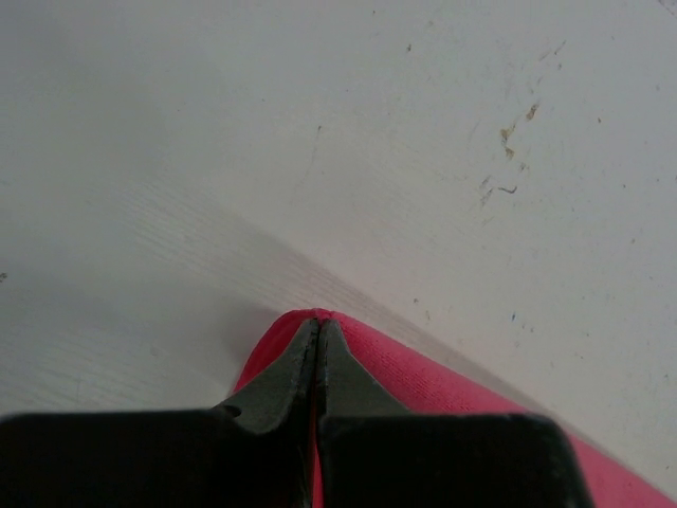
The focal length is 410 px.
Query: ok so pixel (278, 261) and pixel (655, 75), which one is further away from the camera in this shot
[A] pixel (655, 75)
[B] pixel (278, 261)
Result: A
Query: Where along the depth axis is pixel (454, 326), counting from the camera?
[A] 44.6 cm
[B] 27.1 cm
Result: B
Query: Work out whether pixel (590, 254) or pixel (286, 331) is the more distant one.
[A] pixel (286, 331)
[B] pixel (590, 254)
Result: B
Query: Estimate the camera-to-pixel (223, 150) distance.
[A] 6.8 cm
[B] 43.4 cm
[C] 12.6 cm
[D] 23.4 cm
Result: D
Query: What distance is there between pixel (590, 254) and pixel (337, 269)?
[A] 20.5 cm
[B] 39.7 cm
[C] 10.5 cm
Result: A
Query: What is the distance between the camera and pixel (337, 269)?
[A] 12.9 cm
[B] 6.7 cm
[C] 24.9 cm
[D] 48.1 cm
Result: C
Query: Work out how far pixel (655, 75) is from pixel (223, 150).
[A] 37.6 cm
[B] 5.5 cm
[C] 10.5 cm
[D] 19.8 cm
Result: A
